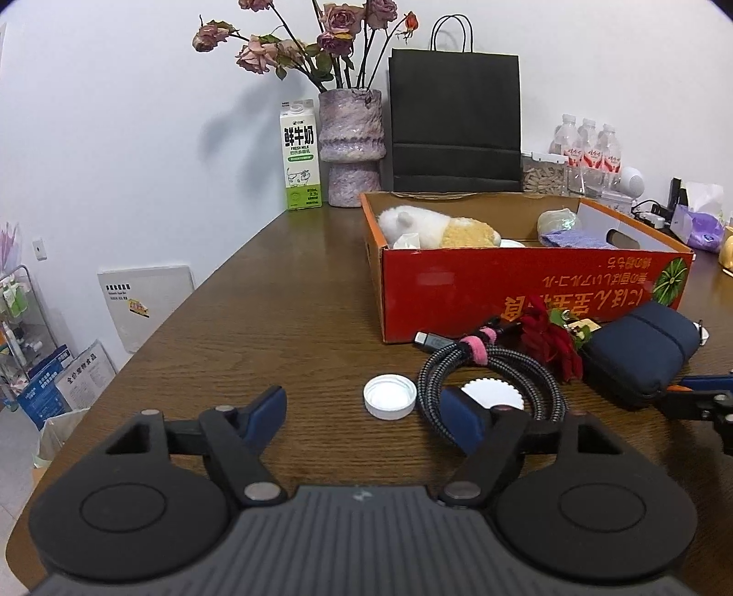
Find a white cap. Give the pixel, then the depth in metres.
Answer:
(390, 396), 0.193 metres

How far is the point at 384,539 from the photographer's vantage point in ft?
0.152

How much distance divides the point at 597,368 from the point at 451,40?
741 millimetres

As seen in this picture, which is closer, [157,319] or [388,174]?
[388,174]

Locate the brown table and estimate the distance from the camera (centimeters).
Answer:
(275, 320), 28.9 centimeters

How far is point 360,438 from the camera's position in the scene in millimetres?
175

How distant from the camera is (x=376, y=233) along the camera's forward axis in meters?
0.243

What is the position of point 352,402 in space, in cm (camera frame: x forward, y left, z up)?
(20.0, 0.7, -5.7)

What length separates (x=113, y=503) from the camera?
0.144 feet

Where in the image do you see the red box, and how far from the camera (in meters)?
[504,288], 0.226 meters

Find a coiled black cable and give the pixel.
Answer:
[493,367]

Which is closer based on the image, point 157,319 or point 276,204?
point 276,204

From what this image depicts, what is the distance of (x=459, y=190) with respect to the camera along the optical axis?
2.064ft

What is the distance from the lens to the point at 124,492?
0.048m

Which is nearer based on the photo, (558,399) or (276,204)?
(558,399)

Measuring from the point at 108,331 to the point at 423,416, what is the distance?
135.0 centimetres

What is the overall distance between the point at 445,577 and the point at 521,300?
0.736 ft

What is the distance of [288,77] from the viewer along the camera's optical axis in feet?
2.110

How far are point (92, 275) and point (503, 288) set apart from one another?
129.9cm

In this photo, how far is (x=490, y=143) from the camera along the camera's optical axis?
579mm

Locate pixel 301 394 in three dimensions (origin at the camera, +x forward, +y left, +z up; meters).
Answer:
(0.207, 0.039, -0.055)
